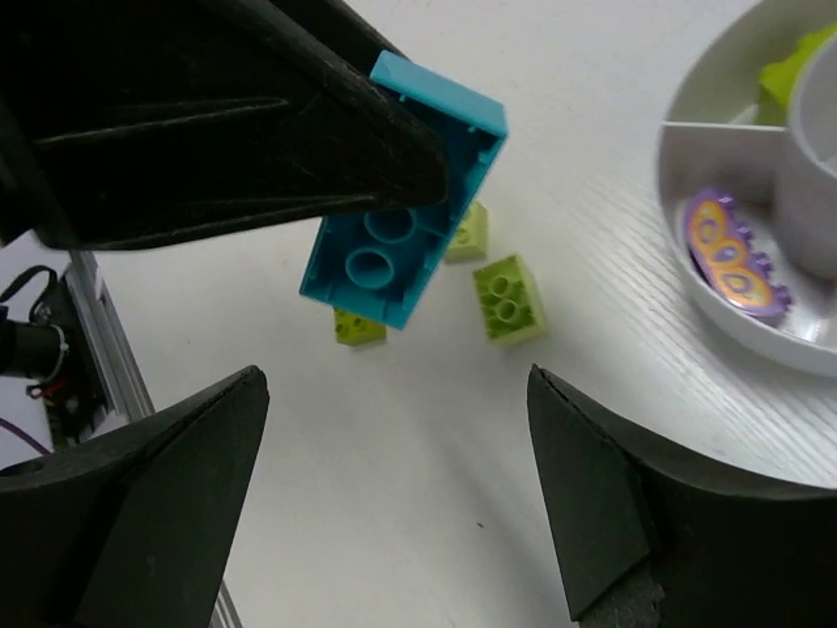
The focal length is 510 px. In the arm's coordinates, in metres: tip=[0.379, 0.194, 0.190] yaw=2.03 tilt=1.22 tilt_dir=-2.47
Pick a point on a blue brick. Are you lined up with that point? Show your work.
Blue brick: pixel (373, 262)
Going straight down, the gripper lands at: (559, 423)
Gap right in the image ≈ 0.003 m
Gap up in the image ≈ 0.029 m
Image right, in the arm's axes = (cos(yaw), sin(yaw)) = (cos(2.03), sin(2.03)) = (-0.443, 0.896)
Image up, in the arm's axes = (-sin(yaw), cos(yaw)) = (-0.896, -0.443)
Move = gap right × image right + gap up × image up = 0.003 × (-0.443, 0.896) + 0.029 × (-0.896, -0.443) = (-0.027, -0.010) m
Goal = tip + move = (0.379, 0.194) + (-0.027, -0.010) = (0.352, 0.184) m
Length of the move = √((-0.027)² + (-0.010)²) = 0.029 m
Lined up (within 0.02 m)? 0.029 ≥ 0.02, so no
